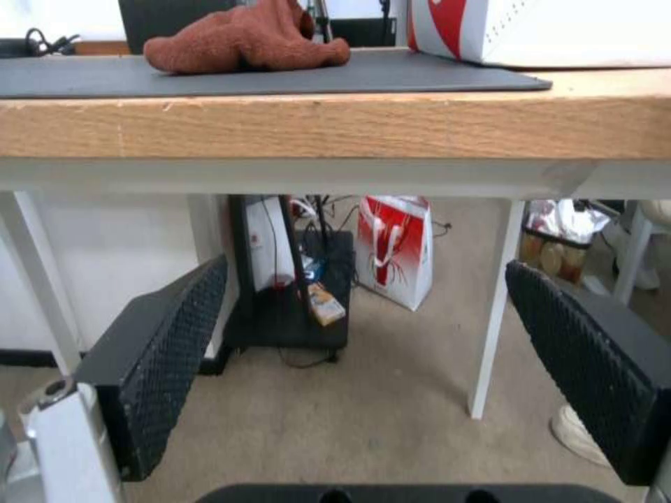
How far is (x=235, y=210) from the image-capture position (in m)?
1.132

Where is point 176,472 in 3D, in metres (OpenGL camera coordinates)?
(-0.433, -0.442, -0.907)

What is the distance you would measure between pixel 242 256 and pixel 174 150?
3.384 ft

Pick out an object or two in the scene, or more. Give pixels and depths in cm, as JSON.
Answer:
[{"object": "rust-red cloth", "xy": [245, 38], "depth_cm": 24.5}, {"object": "bag", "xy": [531, 31], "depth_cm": 23.5}]

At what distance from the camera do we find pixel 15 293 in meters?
1.109

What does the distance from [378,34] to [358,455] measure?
242.5 centimetres

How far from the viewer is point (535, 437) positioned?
970 mm

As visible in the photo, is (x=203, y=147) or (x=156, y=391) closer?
(x=156, y=391)

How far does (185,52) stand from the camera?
246 millimetres

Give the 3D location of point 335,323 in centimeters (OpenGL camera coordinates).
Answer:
(-0.8, -18.8, -122.7)

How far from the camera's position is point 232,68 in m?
0.254

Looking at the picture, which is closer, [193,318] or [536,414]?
[193,318]

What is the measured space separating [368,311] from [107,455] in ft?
4.437

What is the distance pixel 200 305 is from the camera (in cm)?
10.0

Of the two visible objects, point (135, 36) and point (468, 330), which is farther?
point (468, 330)

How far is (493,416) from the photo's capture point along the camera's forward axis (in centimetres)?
102.8

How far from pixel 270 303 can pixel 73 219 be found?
0.652 metres

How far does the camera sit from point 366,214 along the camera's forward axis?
1.448 m
